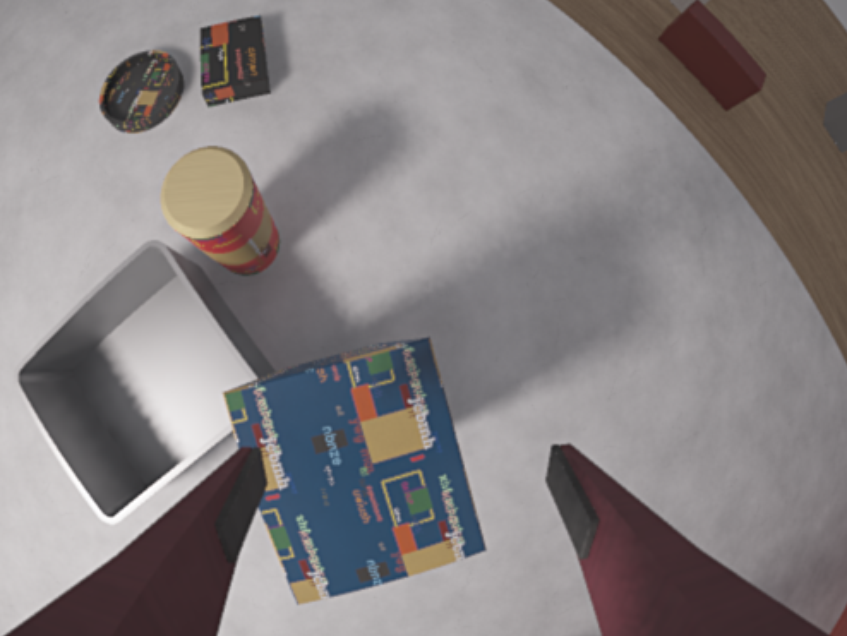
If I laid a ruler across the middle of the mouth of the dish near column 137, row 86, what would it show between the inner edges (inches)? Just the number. 2.9
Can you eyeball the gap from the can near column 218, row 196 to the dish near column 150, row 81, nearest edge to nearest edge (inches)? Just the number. 4.8
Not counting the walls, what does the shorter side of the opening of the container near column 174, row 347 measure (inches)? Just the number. 4.8
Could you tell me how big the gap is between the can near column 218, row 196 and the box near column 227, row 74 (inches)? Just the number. 4.3
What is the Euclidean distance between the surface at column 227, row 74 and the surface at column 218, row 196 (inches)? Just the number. 7.5
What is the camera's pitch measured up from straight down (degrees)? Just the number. 11
